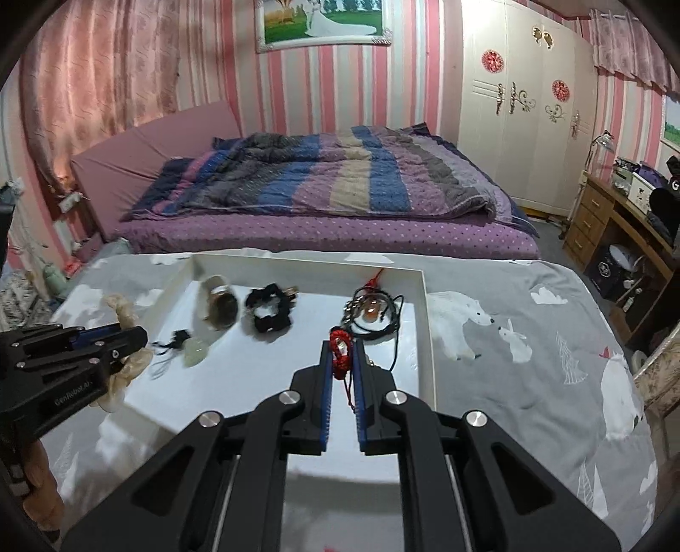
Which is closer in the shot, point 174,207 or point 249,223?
point 249,223

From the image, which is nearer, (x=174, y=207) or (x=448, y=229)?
(x=448, y=229)

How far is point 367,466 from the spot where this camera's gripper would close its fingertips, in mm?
131

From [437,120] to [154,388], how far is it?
2.929 metres

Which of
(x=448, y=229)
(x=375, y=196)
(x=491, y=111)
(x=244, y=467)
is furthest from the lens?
(x=491, y=111)

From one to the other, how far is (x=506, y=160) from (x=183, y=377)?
8.522ft

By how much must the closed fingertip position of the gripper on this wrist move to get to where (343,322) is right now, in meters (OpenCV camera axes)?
(0.002, 0.011, 0.155)

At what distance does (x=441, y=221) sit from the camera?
0.954 meters

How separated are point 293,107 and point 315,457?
2.884 m

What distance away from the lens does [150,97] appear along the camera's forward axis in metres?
1.176

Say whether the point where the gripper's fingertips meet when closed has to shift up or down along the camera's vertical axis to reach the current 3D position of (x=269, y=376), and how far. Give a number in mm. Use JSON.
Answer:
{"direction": "down", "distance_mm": 61}

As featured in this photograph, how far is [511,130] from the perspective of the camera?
1.643 metres

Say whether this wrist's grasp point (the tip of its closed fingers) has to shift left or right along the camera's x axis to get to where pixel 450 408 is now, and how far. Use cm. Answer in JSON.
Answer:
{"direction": "right", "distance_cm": 10.3}

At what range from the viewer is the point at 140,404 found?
0.199 meters

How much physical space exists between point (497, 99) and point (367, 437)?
246.0cm

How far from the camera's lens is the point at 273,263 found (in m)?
0.330

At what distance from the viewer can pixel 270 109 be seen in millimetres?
2283

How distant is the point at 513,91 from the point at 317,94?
1870mm

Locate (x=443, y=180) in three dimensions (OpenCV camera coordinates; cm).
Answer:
(51.1, -49.3, 117.4)

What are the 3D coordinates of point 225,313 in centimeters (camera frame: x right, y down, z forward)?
(-13.2, 3.9, 27.7)

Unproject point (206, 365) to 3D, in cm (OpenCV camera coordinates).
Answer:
(-14.6, 9.4, 24.7)

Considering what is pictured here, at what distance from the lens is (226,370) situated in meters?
0.245

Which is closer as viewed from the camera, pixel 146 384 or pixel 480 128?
pixel 146 384

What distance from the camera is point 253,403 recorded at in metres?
0.220

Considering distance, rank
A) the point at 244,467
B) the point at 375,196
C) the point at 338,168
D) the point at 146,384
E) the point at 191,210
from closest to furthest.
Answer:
the point at 244,467 → the point at 146,384 → the point at 375,196 → the point at 191,210 → the point at 338,168

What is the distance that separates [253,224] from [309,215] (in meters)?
0.230

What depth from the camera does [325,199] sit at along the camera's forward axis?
3.375 ft
